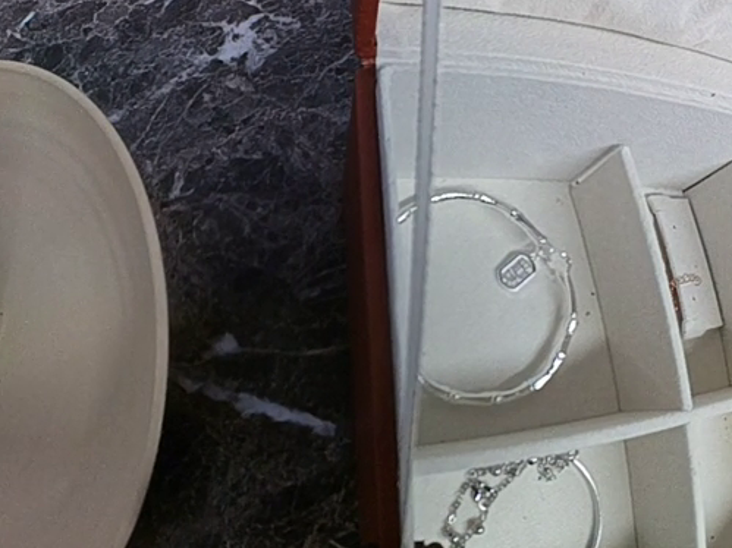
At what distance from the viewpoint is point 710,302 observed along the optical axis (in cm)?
15.4

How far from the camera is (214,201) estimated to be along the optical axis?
0.157 meters

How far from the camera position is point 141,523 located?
0.131m

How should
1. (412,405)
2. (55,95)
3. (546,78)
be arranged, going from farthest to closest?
(55,95) > (546,78) > (412,405)

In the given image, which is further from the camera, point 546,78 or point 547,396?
point 547,396

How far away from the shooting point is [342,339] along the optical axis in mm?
150

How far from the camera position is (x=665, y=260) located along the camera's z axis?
158 millimetres

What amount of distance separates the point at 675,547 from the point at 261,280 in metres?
0.152

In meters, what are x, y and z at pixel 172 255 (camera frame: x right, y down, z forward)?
(-0.061, -0.006, 0.152)

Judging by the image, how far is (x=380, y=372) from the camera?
8.9 centimetres

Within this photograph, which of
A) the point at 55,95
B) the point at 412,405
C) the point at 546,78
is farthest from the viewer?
the point at 55,95

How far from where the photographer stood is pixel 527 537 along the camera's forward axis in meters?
0.135

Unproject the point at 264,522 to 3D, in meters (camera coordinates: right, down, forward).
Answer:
(-0.031, 0.073, 0.135)

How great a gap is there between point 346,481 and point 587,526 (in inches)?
3.12

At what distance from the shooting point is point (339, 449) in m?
0.142

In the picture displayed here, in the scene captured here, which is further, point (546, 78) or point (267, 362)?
point (267, 362)

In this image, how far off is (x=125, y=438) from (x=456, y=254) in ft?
0.364

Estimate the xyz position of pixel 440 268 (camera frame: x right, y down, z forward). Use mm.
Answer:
(23, -2, 152)

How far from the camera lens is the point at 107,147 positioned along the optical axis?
0.427 ft

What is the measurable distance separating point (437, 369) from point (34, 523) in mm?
138

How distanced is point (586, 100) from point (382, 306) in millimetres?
80

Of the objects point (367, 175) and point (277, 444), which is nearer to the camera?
point (367, 175)

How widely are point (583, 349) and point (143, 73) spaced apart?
18.3 cm
